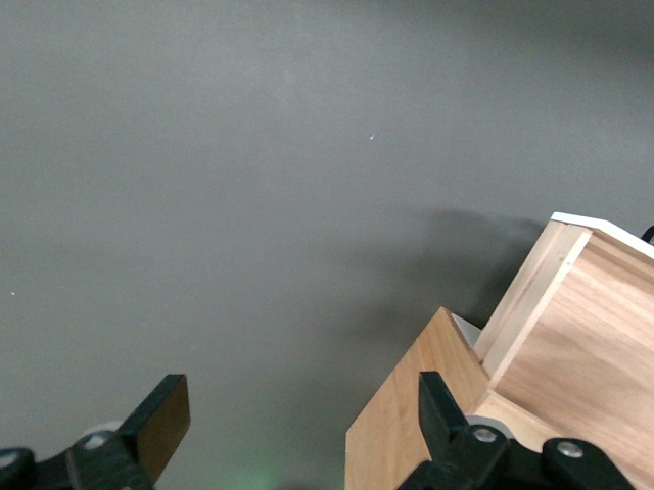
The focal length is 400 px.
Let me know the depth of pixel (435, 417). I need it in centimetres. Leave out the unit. 12.5
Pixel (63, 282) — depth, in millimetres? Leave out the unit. 588
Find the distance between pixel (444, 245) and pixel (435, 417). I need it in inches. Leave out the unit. 17.2
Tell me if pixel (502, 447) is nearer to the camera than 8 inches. Yes
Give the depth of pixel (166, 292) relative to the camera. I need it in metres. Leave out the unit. 0.582
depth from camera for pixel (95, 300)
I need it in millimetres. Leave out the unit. 593
